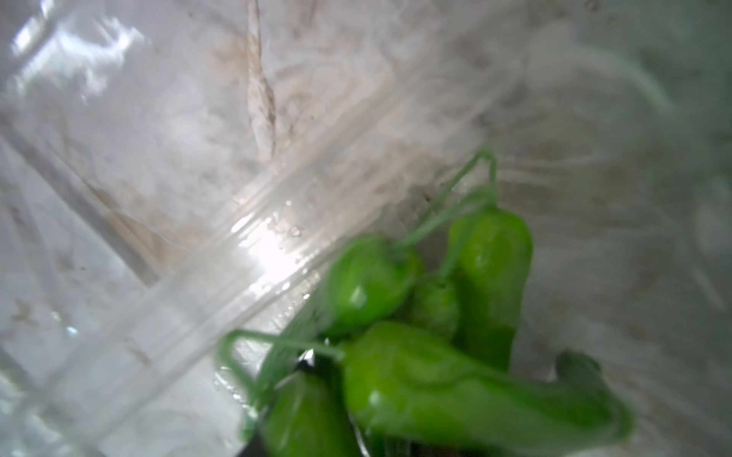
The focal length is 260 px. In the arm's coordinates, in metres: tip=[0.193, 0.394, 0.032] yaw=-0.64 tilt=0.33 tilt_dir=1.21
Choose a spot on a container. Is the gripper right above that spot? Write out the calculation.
Container: at (621, 202)
Where the gripper would land: (366, 346)
Gap right in the picture ≈ 0.094 m
Gap up in the picture ≈ 0.060 m
Picture right, in the arm's axes = (cos(yaw), sin(yaw)) = (cos(-0.64), sin(-0.64)) = (0.802, -0.597)
Picture up, in the arm's axes = (-sin(yaw), cos(yaw)) = (0.597, 0.802)
Move = gap right * picture right + gap up * picture up = 0.094 * (0.802, -0.597) + 0.060 * (0.597, 0.802) = (0.111, -0.008) m
Target = tip + move = (0.193, 0.394) + (0.111, -0.008) = (0.304, 0.386) m
Distance to move = sqrt(0.111^2 + (-0.008)^2) = 0.111 m
Lined up (within 0.02 m)? 0.111 >= 0.02, so no
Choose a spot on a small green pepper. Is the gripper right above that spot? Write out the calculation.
Small green pepper: at (306, 425)
Where the gripper would land: (366, 346)
Gap right in the picture ≈ -0.010 m
Gap up in the picture ≈ 0.013 m (measured in the arm's xy plane; from this camera angle, the point appears below the landing spot)
Picture right, in the arm's axes = (cos(yaw), sin(yaw)) = (cos(-0.64), sin(-0.64)) = (0.802, -0.597)
Picture up, in the arm's axes = (-sin(yaw), cos(yaw)) = (0.597, 0.802)
Move = gap right * picture right + gap up * picture up = -0.010 * (0.802, -0.597) + 0.013 * (0.597, 0.802) = (0.000, 0.016) m
Target = tip + move = (0.193, 0.394) + (0.000, 0.016) = (0.193, 0.410) m
Distance to move = sqrt(0.000^2 + 0.016^2) = 0.016 m
Lined up (within 0.02 m)? 0.016 < 0.02, so yes
